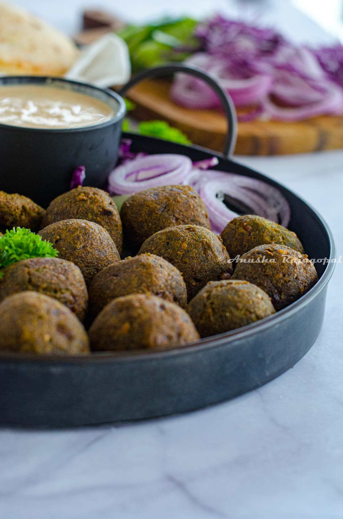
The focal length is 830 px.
Depth reading at the falafel ball at (141, 325) (centimeters)?
Answer:
That's 31.5 centimetres.
distance from camera to the green herb leaf at (163, 131) (centimeters)?
Answer:
52.6 centimetres, roughly.
Say the depth of point (328, 203). Use centimeters.
Answer:
I'd estimate 52.6 centimetres.
which of the metal tray handle at (209, 82) and point (308, 107) does the camera see from farther away
Answer:
Farther: point (308, 107)
Which sits in front relative to the camera, point (329, 431) or point (44, 161)?
Answer:
I'd say point (329, 431).
Work out how far the green herb leaf at (163, 131) is from the metal tray handle at (209, 82). Use centimeters.
Answer:
Straight line: 6.4 centimetres.
The falafel ball at (141, 325) to point (329, 431), how far (centimeters)?
Answer:
roughly 8.8 centimetres
